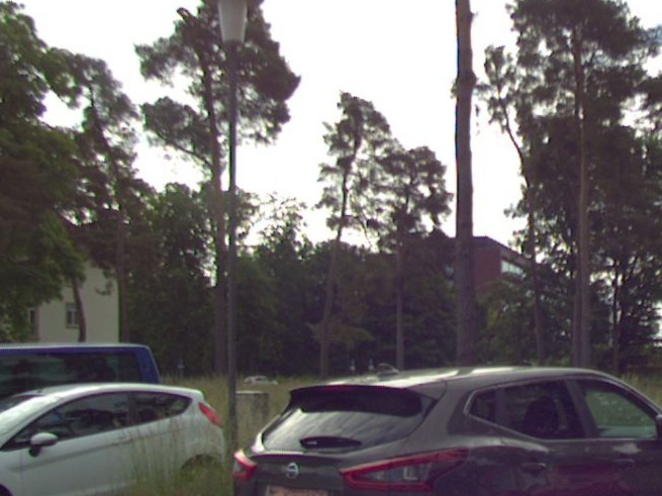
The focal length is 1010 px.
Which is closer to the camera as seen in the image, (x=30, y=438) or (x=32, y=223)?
(x=30, y=438)

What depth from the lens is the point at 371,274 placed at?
254 ft

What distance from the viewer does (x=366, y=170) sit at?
7480 cm

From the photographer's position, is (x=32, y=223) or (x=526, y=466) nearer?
(x=526, y=466)

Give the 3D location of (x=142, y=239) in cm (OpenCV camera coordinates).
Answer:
(-1339, -41, 7615)

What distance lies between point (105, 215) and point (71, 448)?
67.2 m

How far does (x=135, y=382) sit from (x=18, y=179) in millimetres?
28114

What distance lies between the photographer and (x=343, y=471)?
5.14 metres

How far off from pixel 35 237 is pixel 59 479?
3861 centimetres

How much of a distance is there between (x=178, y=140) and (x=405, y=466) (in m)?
60.8

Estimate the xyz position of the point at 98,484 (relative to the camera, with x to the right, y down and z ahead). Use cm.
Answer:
(-239, 241, 1077)

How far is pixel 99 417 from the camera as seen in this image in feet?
38.9

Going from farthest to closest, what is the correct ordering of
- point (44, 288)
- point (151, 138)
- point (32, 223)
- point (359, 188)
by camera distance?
point (359, 188), point (151, 138), point (44, 288), point (32, 223)

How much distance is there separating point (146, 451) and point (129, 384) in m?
0.76

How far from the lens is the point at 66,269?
50.7m

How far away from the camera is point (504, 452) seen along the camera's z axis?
207 inches

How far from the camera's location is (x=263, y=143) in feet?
152

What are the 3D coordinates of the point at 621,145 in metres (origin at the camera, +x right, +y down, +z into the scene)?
(12.65, -4.38, 43.28)

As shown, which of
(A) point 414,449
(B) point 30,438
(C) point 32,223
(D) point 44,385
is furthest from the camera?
(C) point 32,223

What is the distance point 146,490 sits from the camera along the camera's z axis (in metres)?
9.02

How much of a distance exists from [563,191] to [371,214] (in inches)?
908

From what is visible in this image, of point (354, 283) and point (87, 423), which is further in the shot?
point (354, 283)

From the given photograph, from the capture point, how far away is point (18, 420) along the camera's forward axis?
10.4 m
